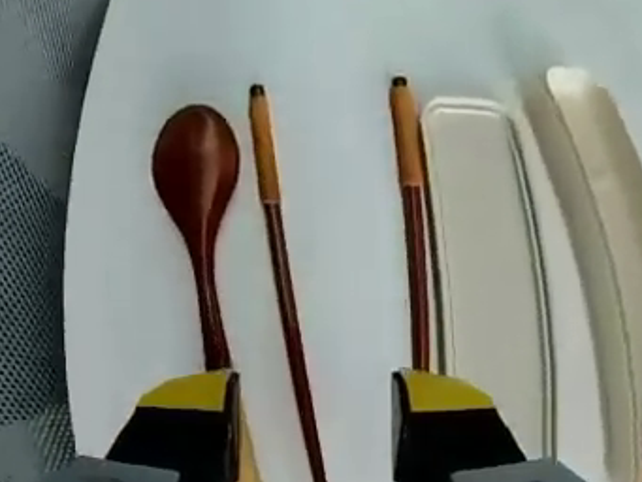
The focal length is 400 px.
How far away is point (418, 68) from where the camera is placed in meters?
0.199

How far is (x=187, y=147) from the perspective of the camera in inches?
6.39

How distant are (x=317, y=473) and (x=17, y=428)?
141mm

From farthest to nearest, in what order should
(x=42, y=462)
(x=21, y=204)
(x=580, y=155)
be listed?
(x=580, y=155), (x=21, y=204), (x=42, y=462)

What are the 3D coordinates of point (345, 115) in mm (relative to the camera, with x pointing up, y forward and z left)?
(61, 186, -12)

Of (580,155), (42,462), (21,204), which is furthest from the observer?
(580,155)

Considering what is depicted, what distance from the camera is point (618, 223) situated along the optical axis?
0.173 metres

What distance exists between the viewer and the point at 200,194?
158mm

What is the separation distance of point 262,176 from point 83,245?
0.090 m

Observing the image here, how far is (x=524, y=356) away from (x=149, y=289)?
16.5 centimetres

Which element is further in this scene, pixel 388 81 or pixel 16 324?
pixel 388 81

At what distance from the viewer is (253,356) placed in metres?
0.152

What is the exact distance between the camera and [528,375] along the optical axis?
154 mm

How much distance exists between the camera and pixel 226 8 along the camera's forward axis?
0.205 metres

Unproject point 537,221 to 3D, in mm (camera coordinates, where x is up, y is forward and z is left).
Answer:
(7, 175, -106)

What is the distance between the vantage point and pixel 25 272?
0.159m

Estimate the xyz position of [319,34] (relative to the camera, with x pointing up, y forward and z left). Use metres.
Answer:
(0.115, 0.201, 0.000)

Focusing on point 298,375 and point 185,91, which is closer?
point 298,375

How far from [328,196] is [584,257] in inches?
5.27

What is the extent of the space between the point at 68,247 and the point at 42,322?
0.046 metres

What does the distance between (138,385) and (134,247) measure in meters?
0.060

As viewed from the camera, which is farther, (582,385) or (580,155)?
(580,155)

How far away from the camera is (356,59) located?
0.649 feet
